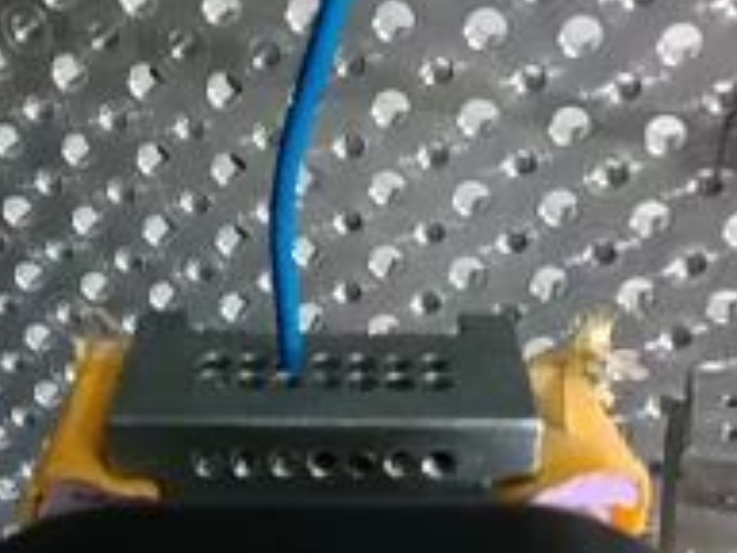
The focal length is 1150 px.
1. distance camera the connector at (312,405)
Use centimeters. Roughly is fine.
12cm
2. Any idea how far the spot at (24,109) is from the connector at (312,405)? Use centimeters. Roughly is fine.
20cm
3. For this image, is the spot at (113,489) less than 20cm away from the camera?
Yes
